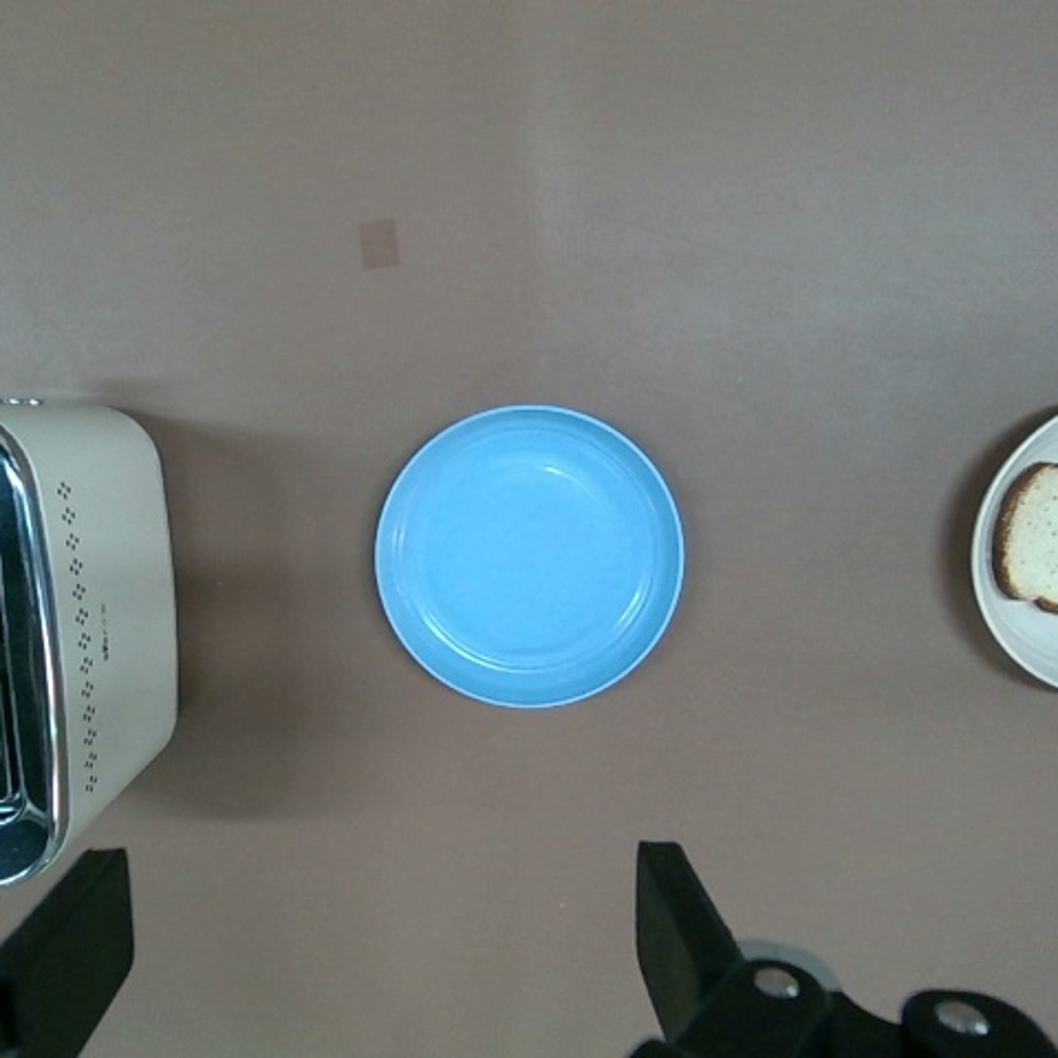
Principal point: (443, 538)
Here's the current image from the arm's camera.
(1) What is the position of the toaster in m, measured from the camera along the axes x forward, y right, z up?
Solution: [0.402, -0.206, 0.010]
